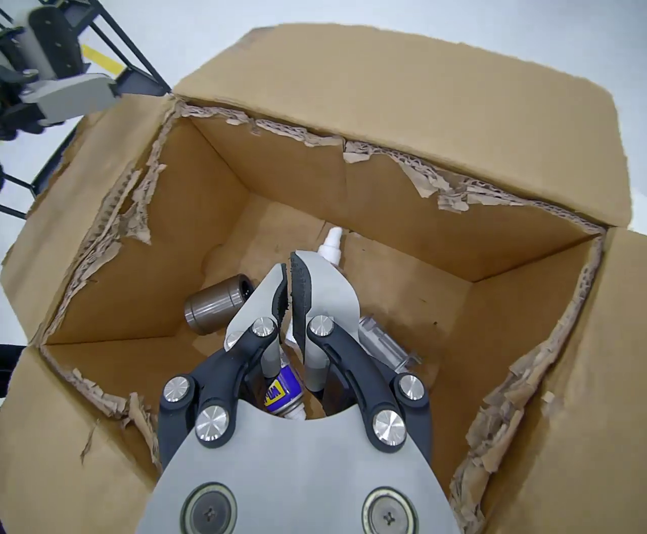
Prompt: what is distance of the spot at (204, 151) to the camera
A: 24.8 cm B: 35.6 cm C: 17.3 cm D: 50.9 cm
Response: A: 24.8 cm

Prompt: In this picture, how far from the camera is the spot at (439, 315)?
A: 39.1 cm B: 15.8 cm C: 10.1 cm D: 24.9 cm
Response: D: 24.9 cm

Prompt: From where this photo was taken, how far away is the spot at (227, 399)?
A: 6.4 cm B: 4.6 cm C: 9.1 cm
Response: A: 6.4 cm

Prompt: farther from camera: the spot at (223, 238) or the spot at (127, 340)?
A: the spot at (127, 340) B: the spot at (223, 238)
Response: B: the spot at (223, 238)

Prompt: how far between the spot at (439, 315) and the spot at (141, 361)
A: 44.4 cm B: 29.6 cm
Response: B: 29.6 cm

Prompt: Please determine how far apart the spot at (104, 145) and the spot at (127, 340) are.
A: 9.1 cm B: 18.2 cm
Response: B: 18.2 cm

